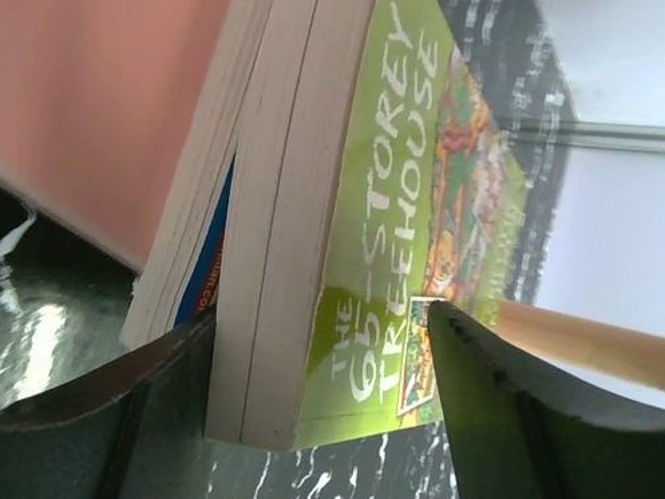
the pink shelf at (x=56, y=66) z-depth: 6 inches.
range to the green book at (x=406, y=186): 6 inches.
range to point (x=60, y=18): 6 inches.
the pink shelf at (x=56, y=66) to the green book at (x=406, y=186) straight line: 4 inches.
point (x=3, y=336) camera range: 6 inches.
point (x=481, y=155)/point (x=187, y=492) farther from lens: Point (x=481, y=155).
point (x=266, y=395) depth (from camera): 5 inches.
